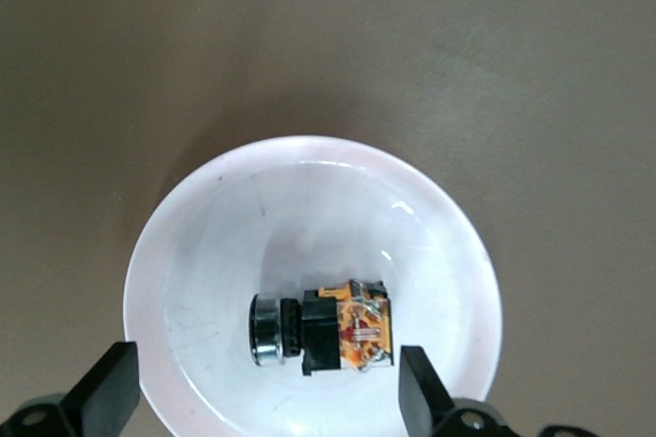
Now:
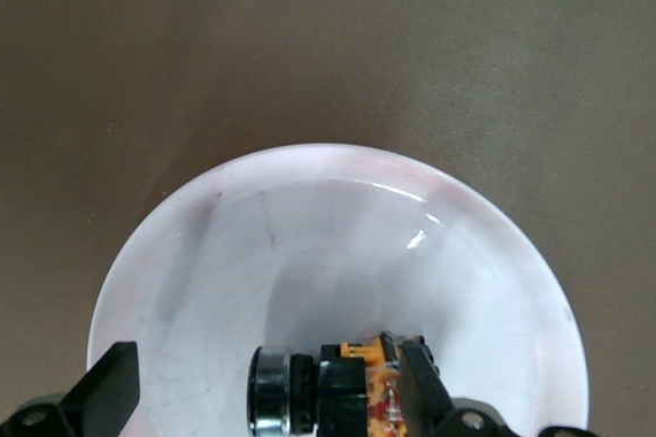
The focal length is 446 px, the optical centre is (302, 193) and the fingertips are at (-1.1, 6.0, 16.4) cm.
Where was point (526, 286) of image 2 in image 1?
[457, 239]
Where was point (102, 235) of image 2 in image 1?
[128, 214]
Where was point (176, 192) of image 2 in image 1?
[186, 178]
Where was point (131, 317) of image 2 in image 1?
[154, 280]
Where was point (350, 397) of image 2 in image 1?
[326, 324]
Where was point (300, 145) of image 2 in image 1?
[282, 137]
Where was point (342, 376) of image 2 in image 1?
[320, 310]
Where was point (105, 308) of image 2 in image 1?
[133, 274]
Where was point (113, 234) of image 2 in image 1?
[136, 212]
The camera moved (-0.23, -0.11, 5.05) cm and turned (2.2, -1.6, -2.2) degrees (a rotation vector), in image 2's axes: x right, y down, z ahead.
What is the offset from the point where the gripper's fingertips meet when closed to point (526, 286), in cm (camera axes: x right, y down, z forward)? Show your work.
Same point in image 1: (457, 239)
Lens distortion: small
With the camera's turn undone = (457, 239) rotated by (-2.2, 1.6, 2.2) degrees = (470, 263)
Disparity in x = 470 - 526 = -56 px
Pixels from centre = 470 - 302 = 168 px
Depth = (focal length × move right - pixels from centre × move ahead) / disparity = (446 × (-0.23) - 168 × 5.05) / (-56) = (-102.58 - 848.4) / (-56) = -950.98 / (-56) = 17.0 cm
Right of the camera = (x - centre x) × depth / focal length = (526 - 302) × 17.0 / 446 = 8.5 cm
Down from the camera = (y - centre y) × depth / focal length = (286 - 193) × 17.0 / 446 = 3.5 cm
From the fingertips = (right, down, depth) - fingertips = (8.5, 3.5, 17.0) - (-1.1, 6.0, 16.4) = (9.6, -2.5, 0.6) cm
Would the fingertips close on that exact spot? no
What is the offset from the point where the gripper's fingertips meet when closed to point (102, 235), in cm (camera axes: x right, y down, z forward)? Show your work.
Same point in image 1: (128, 214)
Lens distortion: small
With the camera's turn undone = (128, 214) rotated by (-2.2, 1.6, 2.2) degrees = (141, 224)
Disparity in x = 141 - 102 = 39 px
Pixels from centre = 141 - 302 = -161 px
Depth = (focal length × move right - pixels from centre × move ahead) / disparity = (446 × (-0.23) - (-161) × 5.05) / 39 = (-102.58 - (-813.05)) / 39 = 710.47 / 39 = 18.2 cm
Right of the camera = (x - centre x) × depth / focal length = (102 - 302) × 18.2 / 446 = -8.2 cm
Down from the camera = (y - centre y) × depth / focal length = (235 - 193) × 18.2 / 446 = 1.7 cm
From the fingertips = (right, down, depth) - fingertips = (-8.2, 1.7, 18.2) - (-1.1, 6.0, 16.4) = (-7.1, -4.3, 1.8) cm
Would the fingertips close on that exact spot? no
